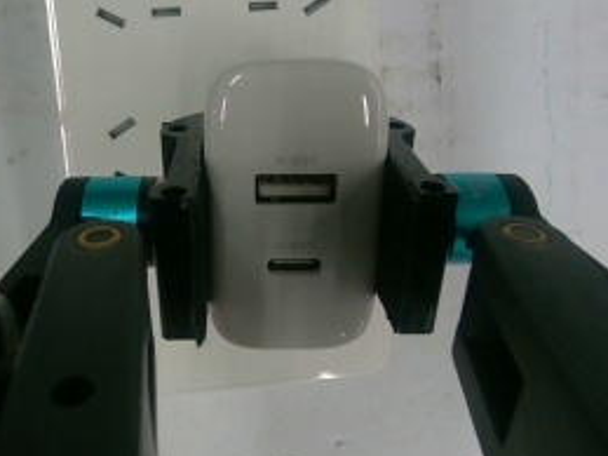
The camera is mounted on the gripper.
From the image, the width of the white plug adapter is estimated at 29 millimetres.
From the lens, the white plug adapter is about 85 millimetres away.
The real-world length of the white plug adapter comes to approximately 51 millimetres.
